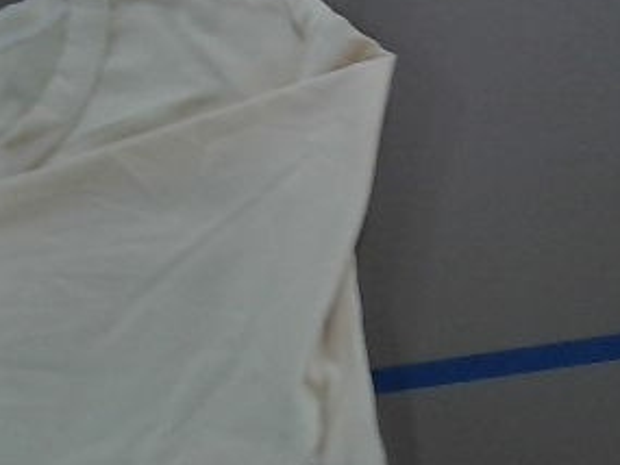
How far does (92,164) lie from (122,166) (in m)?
0.01

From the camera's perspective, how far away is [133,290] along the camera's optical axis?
16.61 inches

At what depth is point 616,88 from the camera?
1.310 feet

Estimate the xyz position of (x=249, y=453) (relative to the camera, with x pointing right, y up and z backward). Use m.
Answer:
(-0.022, -0.083, -0.396)

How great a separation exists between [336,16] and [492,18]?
6.7 centimetres

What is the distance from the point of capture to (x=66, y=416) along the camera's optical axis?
41.7 centimetres

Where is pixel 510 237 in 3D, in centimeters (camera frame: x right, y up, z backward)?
(8.1, -0.2, -40.2)

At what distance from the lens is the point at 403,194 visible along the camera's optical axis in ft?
1.34

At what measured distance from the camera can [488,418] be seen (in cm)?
39.8

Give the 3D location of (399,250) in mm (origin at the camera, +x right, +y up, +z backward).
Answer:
(36, -7, -408)

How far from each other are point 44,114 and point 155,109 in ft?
0.15

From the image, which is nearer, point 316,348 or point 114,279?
point 316,348

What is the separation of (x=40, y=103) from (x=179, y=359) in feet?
0.41

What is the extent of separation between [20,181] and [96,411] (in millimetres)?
100

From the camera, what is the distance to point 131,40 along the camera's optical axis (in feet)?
1.41

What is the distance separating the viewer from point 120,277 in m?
0.42

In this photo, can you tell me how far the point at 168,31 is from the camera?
1.396 ft

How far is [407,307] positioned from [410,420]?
0.04 meters

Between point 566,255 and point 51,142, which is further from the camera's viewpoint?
point 51,142

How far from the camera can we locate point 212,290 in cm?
41.4

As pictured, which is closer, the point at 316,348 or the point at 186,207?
the point at 316,348
